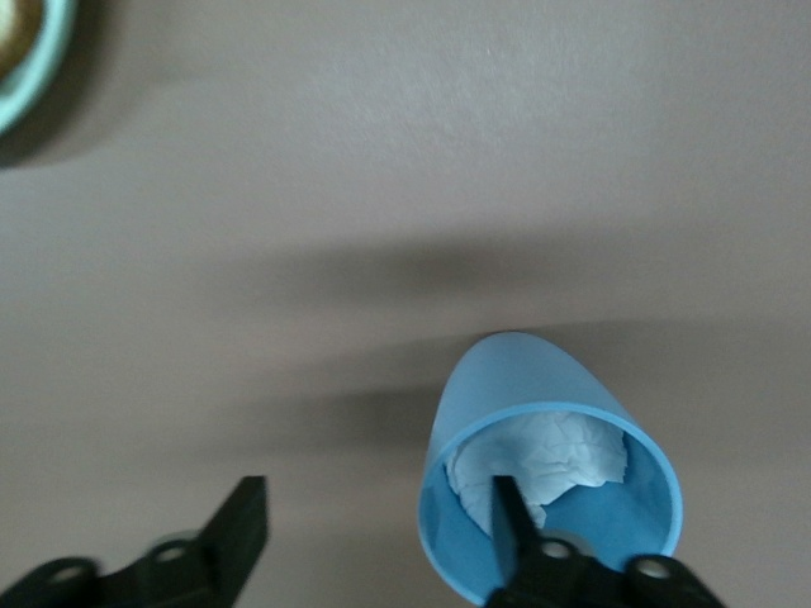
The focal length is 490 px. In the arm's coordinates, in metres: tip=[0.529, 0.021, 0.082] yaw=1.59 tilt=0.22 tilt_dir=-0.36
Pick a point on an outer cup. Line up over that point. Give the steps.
Outer cup: pixel (513, 374)
Going straight down, the gripper lands at: (403, 378)
Gap right in the picture ≈ 0.046 m
Gap up in the picture ≈ 0.035 m
Picture right, in the arm's axes = (cos(yaw), sin(yaw)) = (cos(1.59), sin(1.59)) = (-0.019, 1.000)
Picture up, in the arm's axes = (-sin(yaw), cos(yaw)) = (-1.000, -0.019)
Move = gap right × picture right + gap up × picture up = 0.046 × (-0.019, 1.000) + 0.035 × (-1.000, -0.019) = (-0.036, 0.045) m
New position = tip + move = (0.529, 0.021) + (-0.036, 0.045) = (0.493, 0.066) m
Distance to move = √((-0.036)² + 0.045²) = 0.058 m
Lined up already (within 0.02 m)? 0.058 ≥ 0.02, so no
